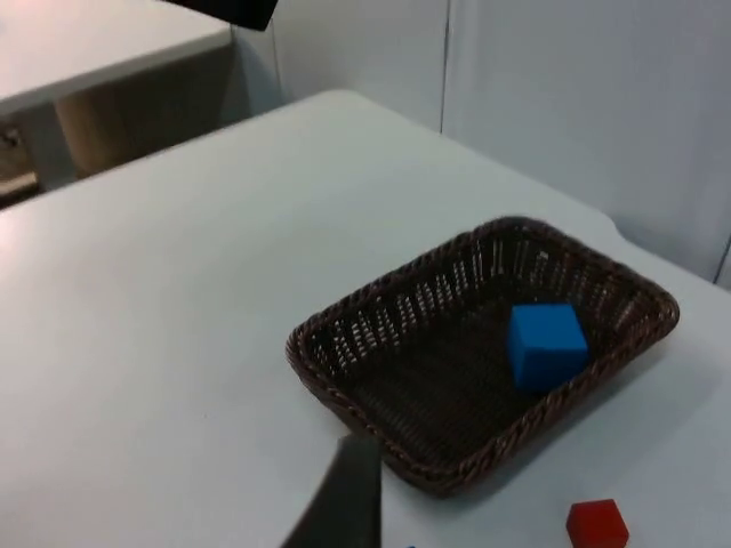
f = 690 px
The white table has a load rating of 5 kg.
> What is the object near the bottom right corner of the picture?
It is a red cube.
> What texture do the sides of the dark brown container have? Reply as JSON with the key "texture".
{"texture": "woven"}
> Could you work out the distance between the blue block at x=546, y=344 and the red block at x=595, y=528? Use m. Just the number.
0.141
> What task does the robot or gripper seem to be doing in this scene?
It seems to be picking up blocks and placing them in a container.
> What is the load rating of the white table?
The white table has a load rating of 5 kg.
